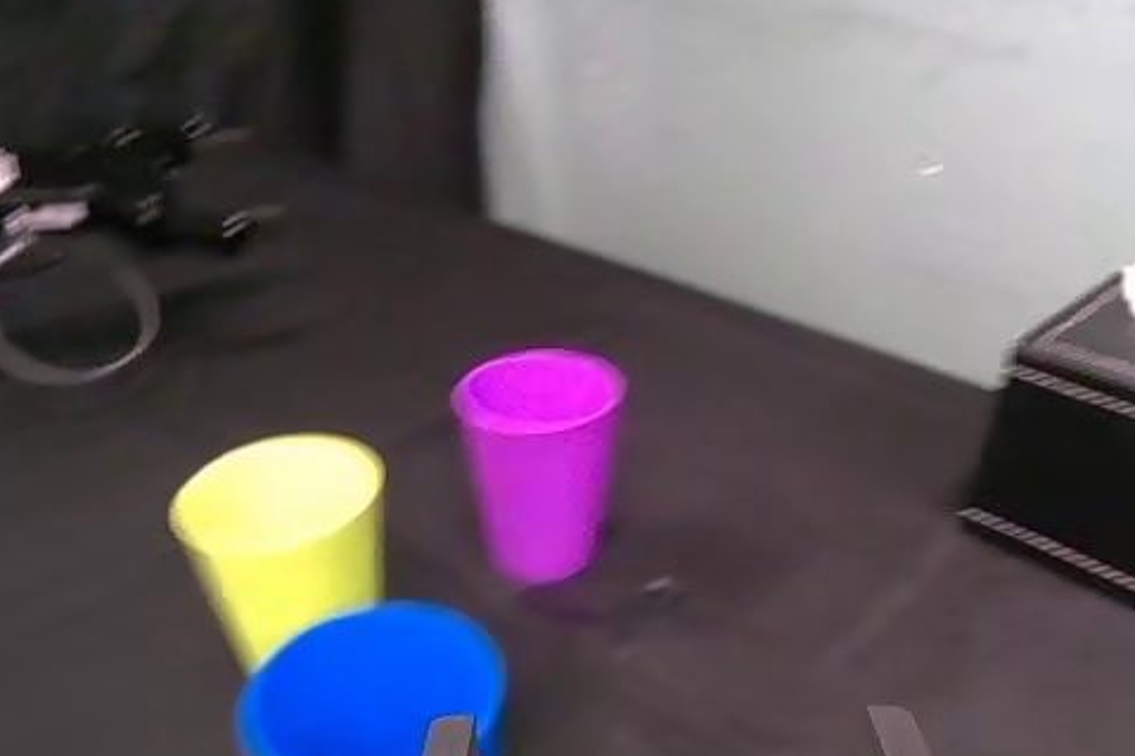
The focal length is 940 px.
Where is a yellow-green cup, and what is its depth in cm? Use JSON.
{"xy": [278, 520], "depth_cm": 32.8}
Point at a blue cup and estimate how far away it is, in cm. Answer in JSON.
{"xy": [342, 707], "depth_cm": 27.0}
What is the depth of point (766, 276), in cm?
94.5
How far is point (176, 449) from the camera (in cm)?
47.8
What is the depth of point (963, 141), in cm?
75.0
